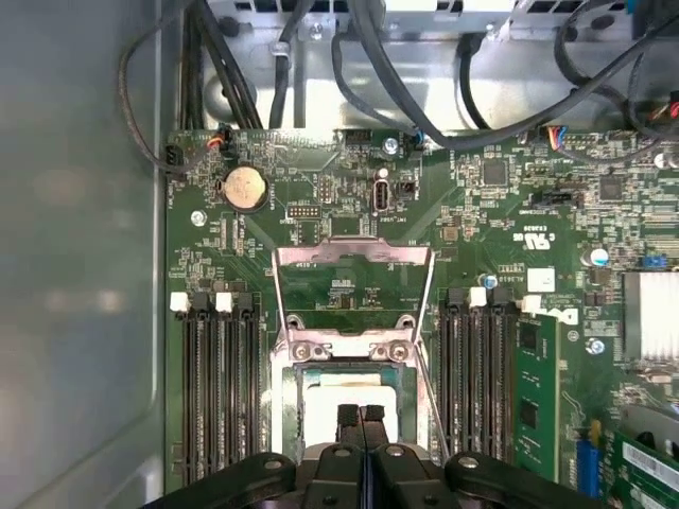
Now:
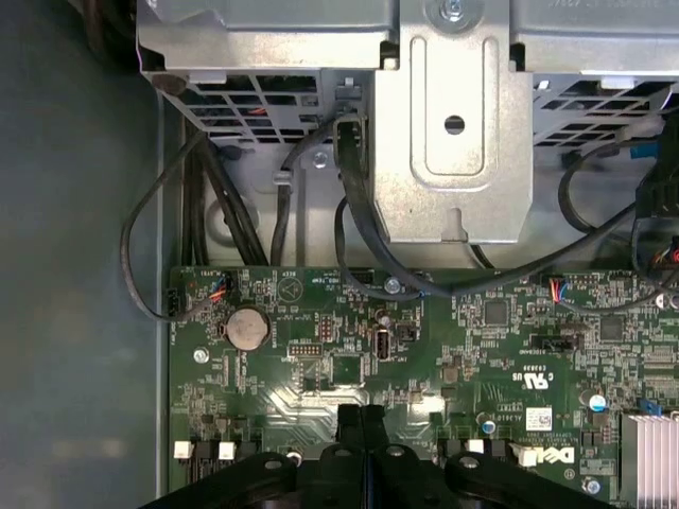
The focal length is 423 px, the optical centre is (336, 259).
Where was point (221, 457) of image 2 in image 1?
[218, 309]
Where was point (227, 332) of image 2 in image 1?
[225, 190]
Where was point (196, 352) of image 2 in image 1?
[194, 214]
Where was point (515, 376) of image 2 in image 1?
[515, 237]
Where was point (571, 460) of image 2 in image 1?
[574, 322]
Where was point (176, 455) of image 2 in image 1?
[173, 308]
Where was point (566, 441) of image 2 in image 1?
[569, 302]
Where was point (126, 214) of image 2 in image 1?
[124, 48]
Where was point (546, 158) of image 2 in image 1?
[542, 34]
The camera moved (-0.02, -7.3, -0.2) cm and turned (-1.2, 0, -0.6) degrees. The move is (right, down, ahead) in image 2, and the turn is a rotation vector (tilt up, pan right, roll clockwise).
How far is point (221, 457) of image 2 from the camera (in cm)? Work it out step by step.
Match in image 1: (218, 309)
Lens distortion: small
Without the rotation = (218, 309) rotated by (1.2, 0, 0.6) degrees = (218, 299)
Shift in y = 299 - 457 = -158 px
Pixels from centre = 299 - 259 = 40 px
Depth = (focal length * move down - pixels from centre * move ahead) / shift = (423 * (-7.3) - 40 * (-0.2)) / (-158) = (-3087.9 - (-8)) / (-158) = -3079.9 / (-158) = 19.5 cm
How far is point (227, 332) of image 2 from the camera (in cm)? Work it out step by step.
Match in image 1: (225, 190)
Lens distortion: small
Without the rotation = (225, 190) rotated by (1.2, 0, 0.6) degrees = (225, 180)
Shift in y = 180 - 332 = -152 px
Pixels from centre = 180 - 259 = -79 px
Depth = (focal length * move down - pixels from centre * move ahead) / shift = (423 * (-7.3) - (-79) * (-0.2)) / (-152) = (-3087.9 - 15.8) / (-152) = -3103.7 / (-152) = 20.4 cm
